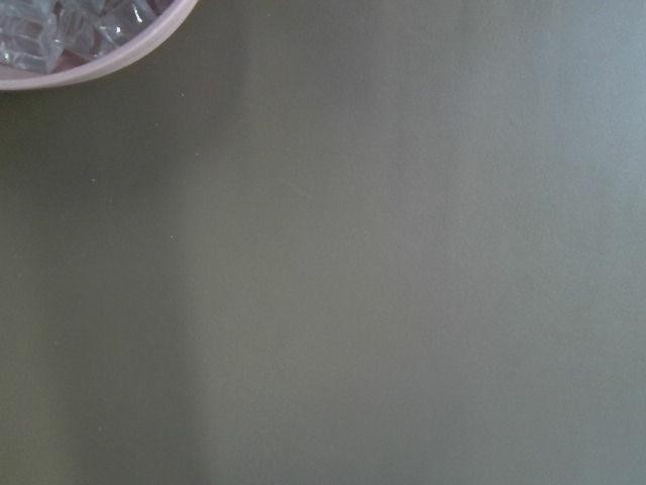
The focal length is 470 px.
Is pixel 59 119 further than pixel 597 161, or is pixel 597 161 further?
pixel 597 161

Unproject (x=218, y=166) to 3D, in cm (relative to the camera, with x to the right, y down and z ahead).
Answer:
(-6.8, -4.8, 30.1)

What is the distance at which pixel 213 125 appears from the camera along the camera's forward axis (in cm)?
29.7

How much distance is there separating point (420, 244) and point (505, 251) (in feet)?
0.20

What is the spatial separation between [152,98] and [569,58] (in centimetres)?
27.6

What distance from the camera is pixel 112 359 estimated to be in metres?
0.31

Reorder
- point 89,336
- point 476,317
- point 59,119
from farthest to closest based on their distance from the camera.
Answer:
1. point 476,317
2. point 89,336
3. point 59,119

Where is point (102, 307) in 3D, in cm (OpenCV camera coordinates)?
(-14.6, 4.4, 30.7)

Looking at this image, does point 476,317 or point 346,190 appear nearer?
point 346,190

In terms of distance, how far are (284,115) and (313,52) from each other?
4.4cm

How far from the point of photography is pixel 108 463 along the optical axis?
32.4 cm

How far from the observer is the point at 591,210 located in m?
0.33

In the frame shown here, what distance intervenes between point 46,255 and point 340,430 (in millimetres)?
233

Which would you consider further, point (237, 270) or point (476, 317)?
point (476, 317)

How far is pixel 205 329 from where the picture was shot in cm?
31.7

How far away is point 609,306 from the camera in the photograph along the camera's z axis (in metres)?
0.35

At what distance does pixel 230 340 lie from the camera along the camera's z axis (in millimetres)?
320

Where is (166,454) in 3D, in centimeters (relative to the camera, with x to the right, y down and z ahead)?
(-11.1, 15.0, 32.8)

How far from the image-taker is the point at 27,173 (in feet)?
0.95

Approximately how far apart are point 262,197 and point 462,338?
0.575 feet

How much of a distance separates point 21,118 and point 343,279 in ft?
0.74

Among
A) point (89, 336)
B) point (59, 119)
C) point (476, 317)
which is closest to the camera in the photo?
point (59, 119)

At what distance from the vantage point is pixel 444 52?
30.5 cm
